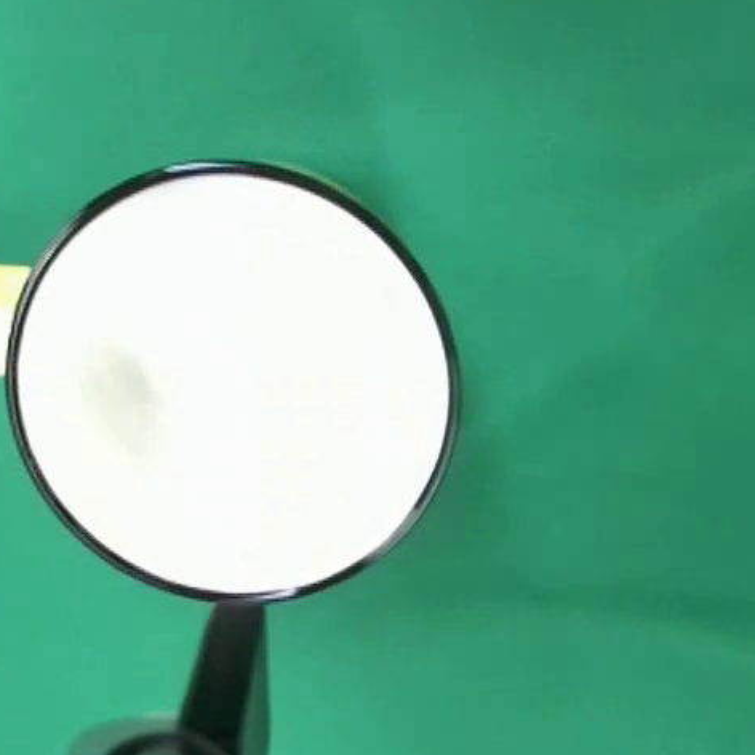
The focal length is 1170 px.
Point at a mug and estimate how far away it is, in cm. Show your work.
Pixel: (235, 383)
Opposite edges: (84, 210), (380, 555)
Apparent span = √((380 - 84)² + (555 - 210)²) = 455 px
Real span ≈ 9.7 cm
Depth = focal length × real span / apparent span = 1170 × 9.7 / 455 = 24.9 cm
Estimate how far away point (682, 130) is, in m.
0.32
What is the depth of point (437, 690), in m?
0.37
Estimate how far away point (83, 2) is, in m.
0.30
